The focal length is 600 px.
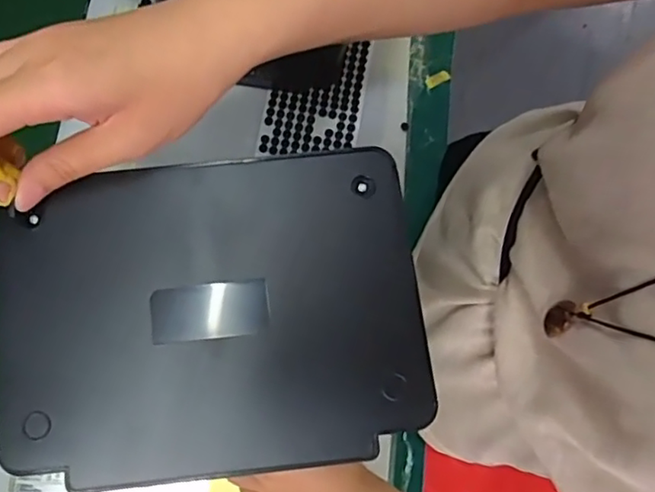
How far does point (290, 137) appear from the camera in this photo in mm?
668

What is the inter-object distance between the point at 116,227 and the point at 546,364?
24.3 centimetres

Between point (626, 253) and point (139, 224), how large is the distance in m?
0.221

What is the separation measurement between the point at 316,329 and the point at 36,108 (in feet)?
0.500

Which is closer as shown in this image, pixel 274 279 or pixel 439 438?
pixel 274 279

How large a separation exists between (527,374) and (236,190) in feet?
0.655

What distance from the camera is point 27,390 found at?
0.810ft

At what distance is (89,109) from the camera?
9.26 inches

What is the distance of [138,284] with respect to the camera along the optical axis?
0.264 meters

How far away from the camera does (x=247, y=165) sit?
283mm

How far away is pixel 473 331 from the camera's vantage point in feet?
1.496

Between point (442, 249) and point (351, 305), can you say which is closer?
point (351, 305)

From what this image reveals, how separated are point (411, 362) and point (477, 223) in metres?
0.205

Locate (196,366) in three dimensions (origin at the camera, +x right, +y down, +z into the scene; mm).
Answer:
(-59, 54, 263)

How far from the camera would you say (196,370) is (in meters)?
0.263

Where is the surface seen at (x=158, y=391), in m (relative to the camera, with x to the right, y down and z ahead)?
(-0.075, 0.064, 0.257)

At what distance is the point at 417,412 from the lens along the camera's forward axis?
0.269 metres

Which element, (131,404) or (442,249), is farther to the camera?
(442,249)

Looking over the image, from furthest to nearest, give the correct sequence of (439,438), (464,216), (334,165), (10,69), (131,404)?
(439,438)
(464,216)
(334,165)
(131,404)
(10,69)

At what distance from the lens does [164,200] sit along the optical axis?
0.892ft

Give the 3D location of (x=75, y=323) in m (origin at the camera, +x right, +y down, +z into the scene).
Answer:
(-0.113, 0.034, 0.255)

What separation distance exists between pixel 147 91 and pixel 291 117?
0.433m

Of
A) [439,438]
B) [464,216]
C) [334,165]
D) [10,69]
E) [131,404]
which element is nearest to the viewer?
[10,69]
